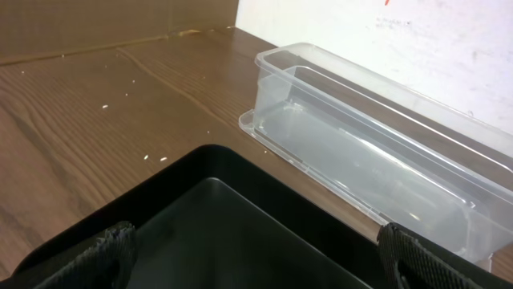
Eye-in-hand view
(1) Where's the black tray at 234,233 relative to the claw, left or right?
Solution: Left.
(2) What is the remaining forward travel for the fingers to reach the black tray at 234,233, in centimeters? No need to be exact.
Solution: About 11 centimeters.
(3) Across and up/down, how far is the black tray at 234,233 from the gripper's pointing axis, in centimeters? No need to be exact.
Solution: Left: 2 centimeters, down: 11 centimeters.
